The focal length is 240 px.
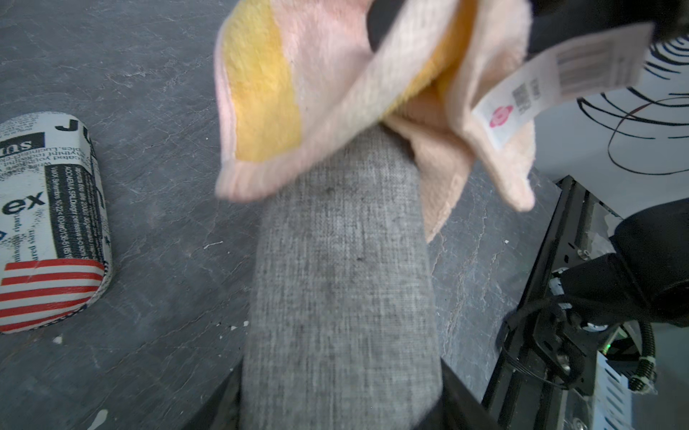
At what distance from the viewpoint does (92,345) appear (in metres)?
0.154

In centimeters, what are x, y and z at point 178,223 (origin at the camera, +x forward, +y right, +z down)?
(21.0, -14.3, 0.5)

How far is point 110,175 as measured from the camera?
21.4 centimetres

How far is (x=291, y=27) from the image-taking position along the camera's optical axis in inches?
4.16

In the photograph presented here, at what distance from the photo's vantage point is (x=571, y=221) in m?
0.404

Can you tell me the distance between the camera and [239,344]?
0.586 feet

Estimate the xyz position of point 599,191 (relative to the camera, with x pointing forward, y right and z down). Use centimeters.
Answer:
(47.6, 50.9, -4.9)

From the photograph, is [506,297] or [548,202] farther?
[548,202]

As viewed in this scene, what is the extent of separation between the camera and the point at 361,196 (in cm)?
8.0

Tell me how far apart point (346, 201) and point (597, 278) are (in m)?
0.336

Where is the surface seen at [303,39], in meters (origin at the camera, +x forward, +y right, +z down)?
(0.105, -0.017, -0.073)

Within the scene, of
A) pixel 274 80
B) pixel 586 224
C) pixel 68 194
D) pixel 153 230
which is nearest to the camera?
pixel 274 80

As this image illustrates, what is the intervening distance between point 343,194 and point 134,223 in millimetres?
210

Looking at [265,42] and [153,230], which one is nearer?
[265,42]

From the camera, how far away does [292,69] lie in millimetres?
102

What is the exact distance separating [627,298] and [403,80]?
34.0 cm

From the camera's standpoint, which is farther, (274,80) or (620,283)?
(620,283)

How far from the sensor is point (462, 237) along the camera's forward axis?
1.018 ft

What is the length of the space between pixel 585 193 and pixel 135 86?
0.756m

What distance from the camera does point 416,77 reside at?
0.066 metres

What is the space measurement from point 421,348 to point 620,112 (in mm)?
601

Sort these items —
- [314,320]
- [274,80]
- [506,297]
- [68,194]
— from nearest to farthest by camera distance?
[314,320] < [274,80] < [68,194] < [506,297]
